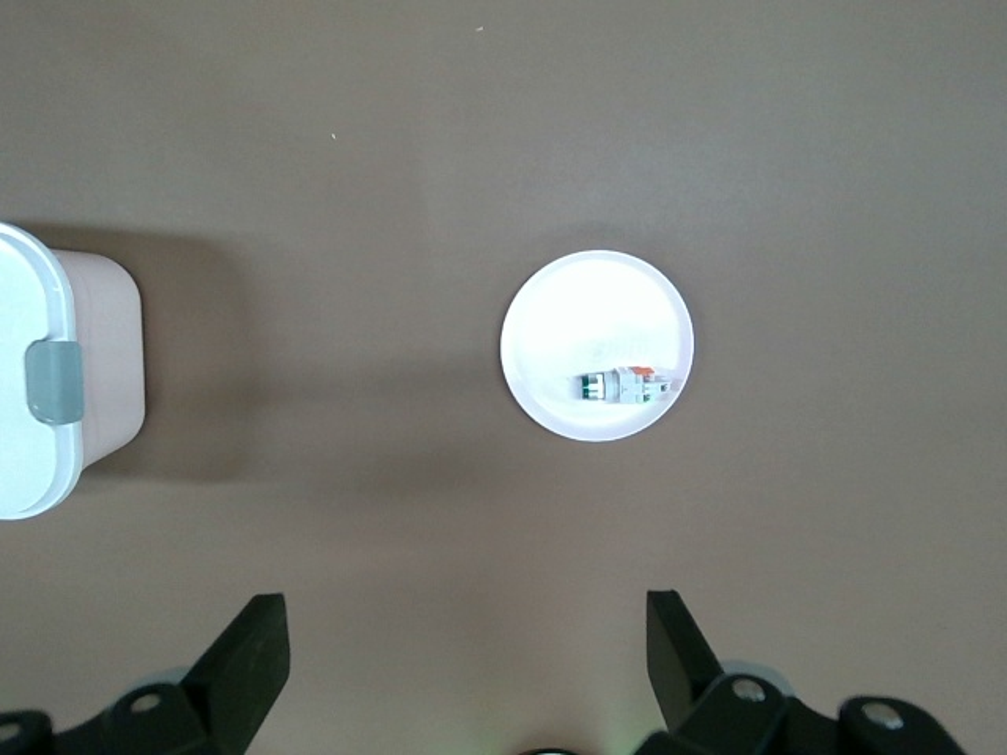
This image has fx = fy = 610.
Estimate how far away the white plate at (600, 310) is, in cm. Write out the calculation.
Real size ≈ 18.4 cm
Edge pixels: (529, 414), (665, 278)
Size in the image = sqrt((665 - 529)^2 + (414 - 278)^2) = 192 px
Distance = focal length * real size / size in the image = 610 * 18.4 / 192 = 58.5 cm
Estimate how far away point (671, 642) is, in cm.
12.5
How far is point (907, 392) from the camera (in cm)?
59.9
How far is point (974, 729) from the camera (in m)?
0.658
